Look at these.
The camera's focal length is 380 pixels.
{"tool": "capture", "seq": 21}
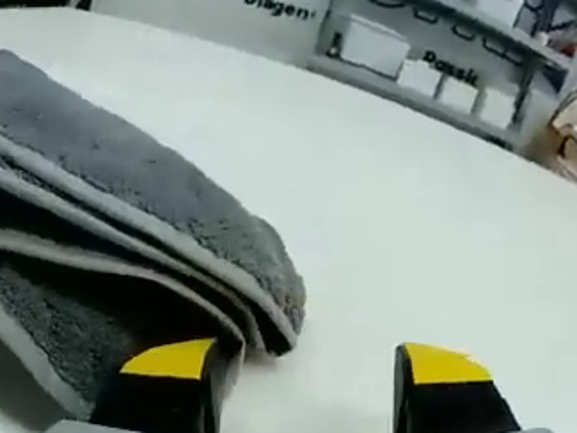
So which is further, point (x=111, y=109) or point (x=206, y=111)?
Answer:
point (x=206, y=111)
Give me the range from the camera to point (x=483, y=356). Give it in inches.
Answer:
Somewhere near 7.0 in.
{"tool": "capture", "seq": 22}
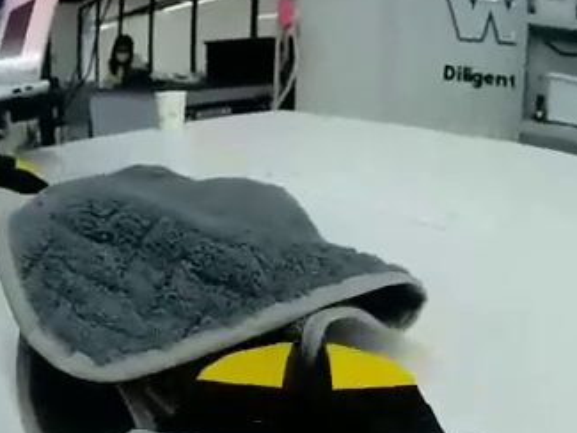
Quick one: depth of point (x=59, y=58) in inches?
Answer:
Around 215.2 in.
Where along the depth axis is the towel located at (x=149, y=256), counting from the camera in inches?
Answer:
It's 5.1 in away.
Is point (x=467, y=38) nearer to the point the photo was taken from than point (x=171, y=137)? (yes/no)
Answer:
No.
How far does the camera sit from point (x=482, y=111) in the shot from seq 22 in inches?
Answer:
88.1 in.
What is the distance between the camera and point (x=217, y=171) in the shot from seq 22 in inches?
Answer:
Maybe 20.0 in.
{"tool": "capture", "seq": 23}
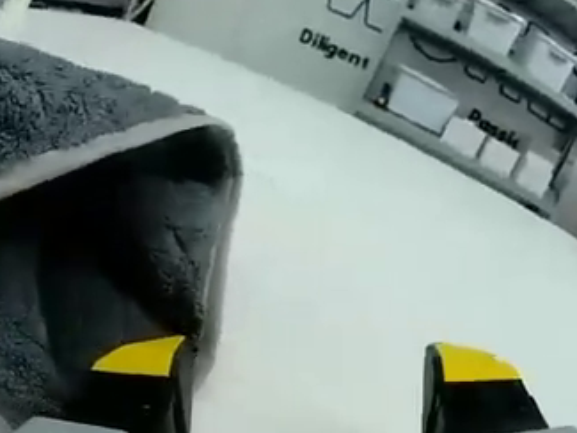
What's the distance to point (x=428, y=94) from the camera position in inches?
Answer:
Maybe 78.0 in.
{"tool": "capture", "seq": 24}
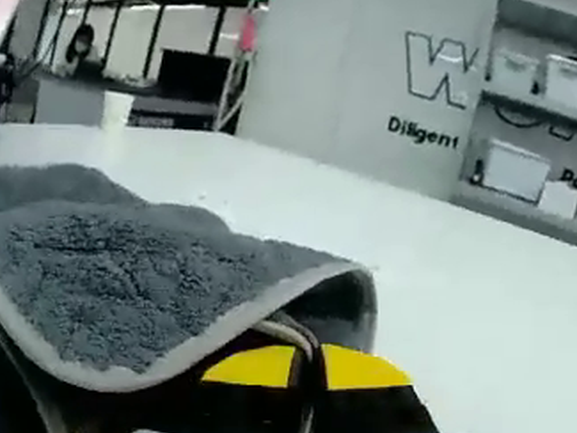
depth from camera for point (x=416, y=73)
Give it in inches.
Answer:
Point (x=416, y=73) sits about 95.2 in away.
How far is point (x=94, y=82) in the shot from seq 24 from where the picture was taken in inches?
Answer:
Approximately 91.9 in.
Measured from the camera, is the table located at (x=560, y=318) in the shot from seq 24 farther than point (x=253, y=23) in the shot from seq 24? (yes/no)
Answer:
No.
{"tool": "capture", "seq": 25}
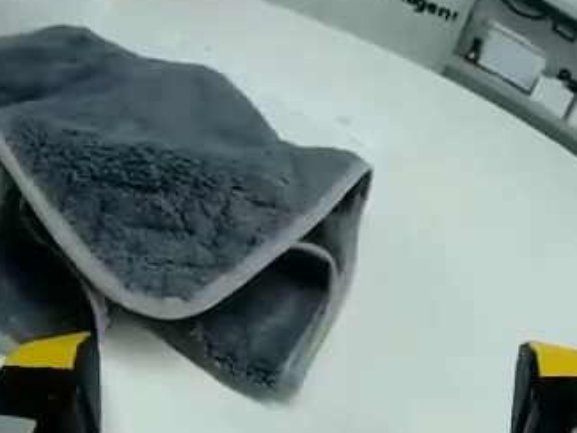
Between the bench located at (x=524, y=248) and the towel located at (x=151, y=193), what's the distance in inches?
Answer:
12.3 in
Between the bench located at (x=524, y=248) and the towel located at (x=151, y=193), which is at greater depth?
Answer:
The bench is farther.
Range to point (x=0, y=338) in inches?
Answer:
Maybe 4.4 in.
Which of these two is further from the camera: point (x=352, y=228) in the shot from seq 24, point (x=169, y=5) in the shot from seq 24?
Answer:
point (x=169, y=5) in the shot from seq 24
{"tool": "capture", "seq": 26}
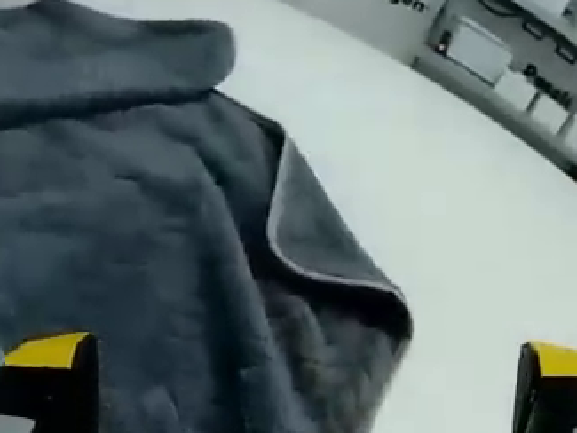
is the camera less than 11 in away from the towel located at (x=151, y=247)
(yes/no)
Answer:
Yes.
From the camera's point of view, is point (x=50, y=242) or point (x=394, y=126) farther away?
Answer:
I think point (x=394, y=126).
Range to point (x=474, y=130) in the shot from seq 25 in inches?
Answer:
Point (x=474, y=130) in the shot from seq 25 sits about 21.1 in away.
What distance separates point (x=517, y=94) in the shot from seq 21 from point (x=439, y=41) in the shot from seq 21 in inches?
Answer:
Approximately 25.7 in.
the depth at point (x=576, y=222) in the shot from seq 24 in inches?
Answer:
Its depth is about 65.2 in.
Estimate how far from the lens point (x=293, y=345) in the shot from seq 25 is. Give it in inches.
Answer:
It's 6.1 in away.
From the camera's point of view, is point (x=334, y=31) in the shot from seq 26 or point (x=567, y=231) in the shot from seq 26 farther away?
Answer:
Point (x=334, y=31) in the shot from seq 26 is deeper.
